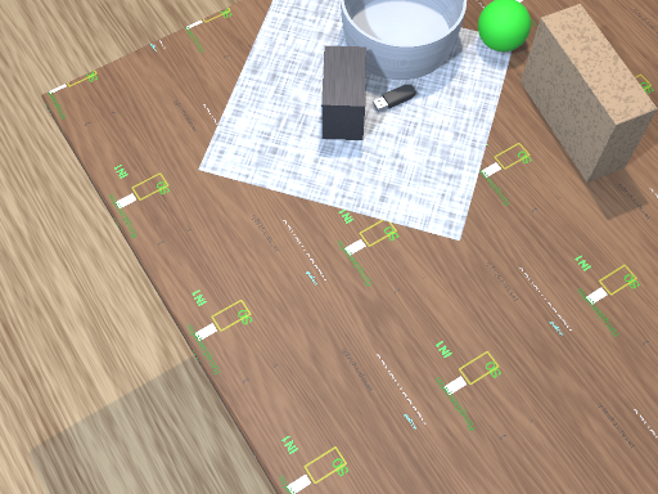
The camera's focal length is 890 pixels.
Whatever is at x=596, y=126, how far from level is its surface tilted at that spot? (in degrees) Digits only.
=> 90
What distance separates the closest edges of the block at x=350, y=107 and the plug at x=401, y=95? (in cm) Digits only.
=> 0.9
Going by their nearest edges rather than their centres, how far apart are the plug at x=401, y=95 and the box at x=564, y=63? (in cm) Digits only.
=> 11.6
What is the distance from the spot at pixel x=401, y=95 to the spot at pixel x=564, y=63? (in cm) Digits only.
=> 17.4
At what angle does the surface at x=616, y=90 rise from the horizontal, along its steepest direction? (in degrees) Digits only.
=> 0
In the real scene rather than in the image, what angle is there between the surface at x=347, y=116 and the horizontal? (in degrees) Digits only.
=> 90
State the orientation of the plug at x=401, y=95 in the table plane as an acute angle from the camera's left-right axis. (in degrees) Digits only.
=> 28
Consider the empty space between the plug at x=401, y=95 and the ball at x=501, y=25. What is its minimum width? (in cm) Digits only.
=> 9.4
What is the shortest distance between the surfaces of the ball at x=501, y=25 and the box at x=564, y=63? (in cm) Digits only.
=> 2.9
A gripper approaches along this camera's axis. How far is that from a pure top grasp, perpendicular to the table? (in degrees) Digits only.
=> 27
